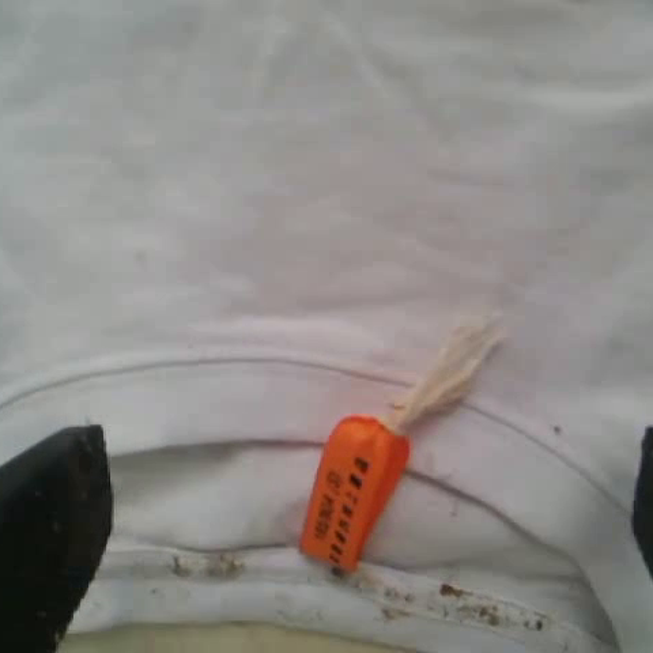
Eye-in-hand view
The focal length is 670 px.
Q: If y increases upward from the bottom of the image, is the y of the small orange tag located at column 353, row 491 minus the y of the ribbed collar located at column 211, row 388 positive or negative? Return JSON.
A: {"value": "negative"}
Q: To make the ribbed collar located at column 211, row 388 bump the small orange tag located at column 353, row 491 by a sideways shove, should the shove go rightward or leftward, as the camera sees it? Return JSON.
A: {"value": "rightward"}
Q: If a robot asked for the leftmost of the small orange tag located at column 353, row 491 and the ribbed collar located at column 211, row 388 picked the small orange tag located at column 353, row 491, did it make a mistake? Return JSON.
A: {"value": "yes"}
